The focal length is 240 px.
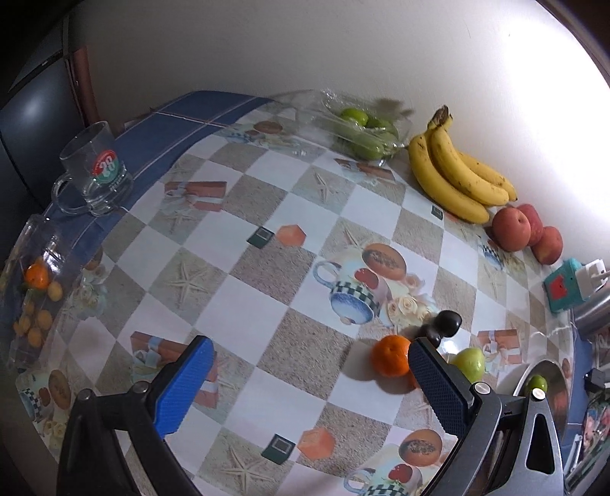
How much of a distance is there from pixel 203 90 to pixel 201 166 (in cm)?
37.5

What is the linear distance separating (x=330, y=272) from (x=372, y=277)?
4.3cm

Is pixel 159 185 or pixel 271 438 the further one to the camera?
pixel 159 185

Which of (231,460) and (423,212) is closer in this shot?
(231,460)

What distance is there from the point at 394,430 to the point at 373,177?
0.998 ft

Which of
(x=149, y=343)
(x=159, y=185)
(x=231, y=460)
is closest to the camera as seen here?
(x=231, y=460)

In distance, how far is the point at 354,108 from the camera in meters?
0.345

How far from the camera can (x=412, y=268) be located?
0.242 m

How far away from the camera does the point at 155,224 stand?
229 millimetres

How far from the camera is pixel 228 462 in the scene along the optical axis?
0.134 m

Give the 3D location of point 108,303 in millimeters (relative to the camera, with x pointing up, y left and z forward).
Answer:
(-37, 211, 178)

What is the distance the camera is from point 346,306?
0.701 ft

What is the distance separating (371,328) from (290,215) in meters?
0.146

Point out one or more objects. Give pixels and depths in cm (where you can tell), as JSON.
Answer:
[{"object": "glass mug", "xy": [95, 172]}, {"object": "worktop", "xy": [247, 267], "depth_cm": 22.0}]

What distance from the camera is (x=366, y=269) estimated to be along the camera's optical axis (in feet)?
0.769

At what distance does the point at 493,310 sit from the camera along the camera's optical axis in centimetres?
23.0

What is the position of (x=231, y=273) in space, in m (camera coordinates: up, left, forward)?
(-0.004, 0.074, 0.215)

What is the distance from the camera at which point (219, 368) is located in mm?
173
